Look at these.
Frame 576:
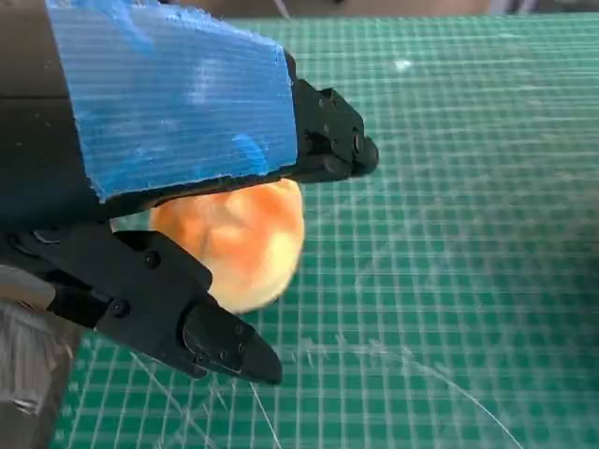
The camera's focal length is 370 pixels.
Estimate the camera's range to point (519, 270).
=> 18.0 cm
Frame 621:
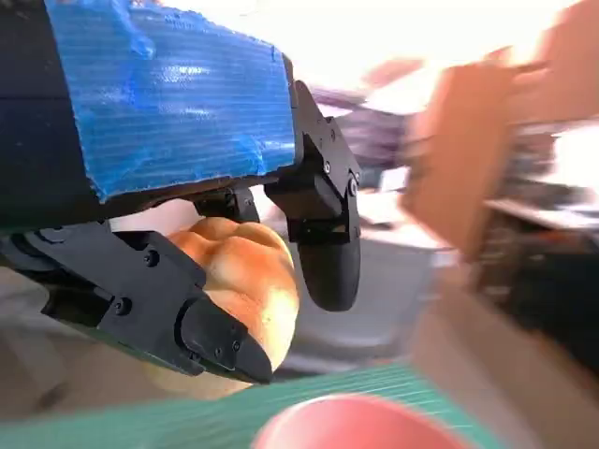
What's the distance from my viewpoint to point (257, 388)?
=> 46.3 cm
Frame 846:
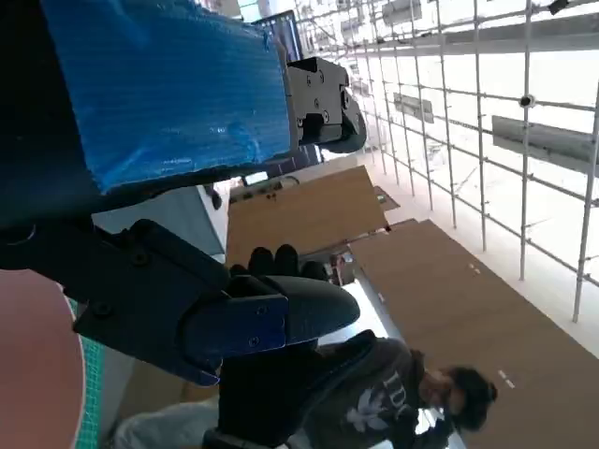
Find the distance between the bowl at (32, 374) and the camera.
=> 30.2 cm
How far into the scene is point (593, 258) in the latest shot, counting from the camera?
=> 240.2 cm
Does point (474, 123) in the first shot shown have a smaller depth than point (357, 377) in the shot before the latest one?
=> yes
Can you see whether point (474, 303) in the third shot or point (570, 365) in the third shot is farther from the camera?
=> point (474, 303) in the third shot
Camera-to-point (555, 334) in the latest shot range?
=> 202.4 cm
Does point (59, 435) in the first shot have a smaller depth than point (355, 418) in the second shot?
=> yes
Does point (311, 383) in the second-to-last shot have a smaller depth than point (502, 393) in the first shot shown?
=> no
